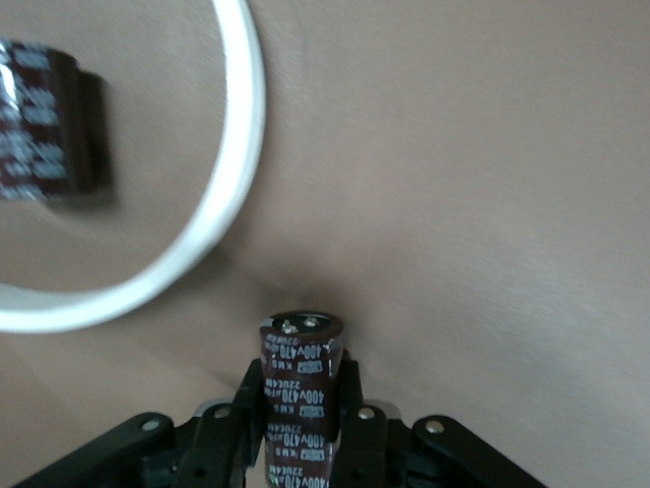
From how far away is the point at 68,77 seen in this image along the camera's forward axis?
0.13m

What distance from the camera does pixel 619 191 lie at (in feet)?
0.48

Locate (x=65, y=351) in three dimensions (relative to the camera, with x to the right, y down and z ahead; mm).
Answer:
(-108, 42, 160)

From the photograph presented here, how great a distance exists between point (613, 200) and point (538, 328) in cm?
5.7

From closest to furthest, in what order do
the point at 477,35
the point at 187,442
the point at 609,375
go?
the point at 187,442 → the point at 477,35 → the point at 609,375

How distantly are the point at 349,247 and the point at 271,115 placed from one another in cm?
5.7

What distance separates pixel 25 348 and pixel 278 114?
0.14 metres

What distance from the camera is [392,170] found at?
0.15m

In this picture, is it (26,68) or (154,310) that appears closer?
(26,68)

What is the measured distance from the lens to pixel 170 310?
157 mm

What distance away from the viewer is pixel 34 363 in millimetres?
162

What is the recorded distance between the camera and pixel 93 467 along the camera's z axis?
0.09 metres

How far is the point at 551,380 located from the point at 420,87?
129 mm

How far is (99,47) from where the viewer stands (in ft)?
0.46

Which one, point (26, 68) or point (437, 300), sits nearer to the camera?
point (26, 68)

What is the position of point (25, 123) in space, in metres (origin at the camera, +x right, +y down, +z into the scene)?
(-0.091, -0.038, 0.118)

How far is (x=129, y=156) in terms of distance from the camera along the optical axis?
147mm

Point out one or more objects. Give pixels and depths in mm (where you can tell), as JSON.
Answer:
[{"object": "capacitor", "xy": [301, 391], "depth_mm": 128}, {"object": "white ring", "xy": [217, 193]}]
